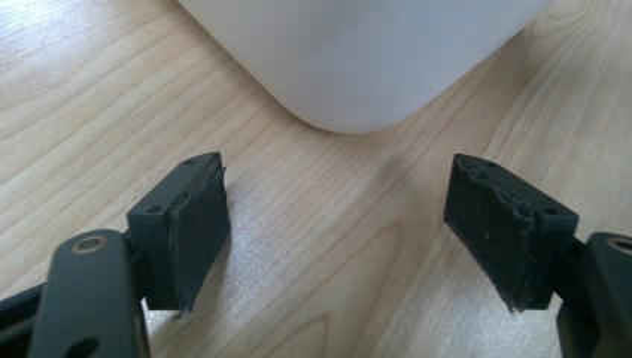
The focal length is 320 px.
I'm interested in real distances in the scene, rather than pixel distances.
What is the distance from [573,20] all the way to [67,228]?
0.263m

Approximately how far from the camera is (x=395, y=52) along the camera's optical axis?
90 millimetres

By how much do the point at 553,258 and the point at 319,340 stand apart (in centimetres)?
6.2

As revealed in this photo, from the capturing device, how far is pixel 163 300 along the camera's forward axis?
7.0 centimetres

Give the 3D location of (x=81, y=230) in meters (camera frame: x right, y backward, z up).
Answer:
(-0.069, -0.095, -0.015)

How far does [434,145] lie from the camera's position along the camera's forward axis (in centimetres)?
13.0

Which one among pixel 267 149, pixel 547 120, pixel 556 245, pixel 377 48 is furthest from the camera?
pixel 547 120

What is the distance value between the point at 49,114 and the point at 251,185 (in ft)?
0.239

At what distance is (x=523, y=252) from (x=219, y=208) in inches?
2.89

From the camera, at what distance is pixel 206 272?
80mm

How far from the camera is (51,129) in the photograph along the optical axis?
10.7 centimetres

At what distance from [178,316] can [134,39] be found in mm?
108

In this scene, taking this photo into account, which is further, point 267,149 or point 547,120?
point 547,120

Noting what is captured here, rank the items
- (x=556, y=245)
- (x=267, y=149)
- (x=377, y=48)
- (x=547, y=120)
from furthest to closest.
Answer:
(x=547, y=120) → (x=267, y=149) → (x=377, y=48) → (x=556, y=245)

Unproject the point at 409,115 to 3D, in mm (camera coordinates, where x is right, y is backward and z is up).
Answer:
(36, -124, 24)

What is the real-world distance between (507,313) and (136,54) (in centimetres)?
16.3

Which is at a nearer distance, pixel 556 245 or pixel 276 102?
pixel 556 245

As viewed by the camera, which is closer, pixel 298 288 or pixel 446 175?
pixel 298 288

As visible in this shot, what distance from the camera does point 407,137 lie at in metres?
0.129

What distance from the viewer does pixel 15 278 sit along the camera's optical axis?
0.087m

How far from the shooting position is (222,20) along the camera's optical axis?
0.108 metres

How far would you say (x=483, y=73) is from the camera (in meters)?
0.153

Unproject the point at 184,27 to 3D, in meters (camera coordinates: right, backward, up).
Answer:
(-0.055, -0.135, 0.064)
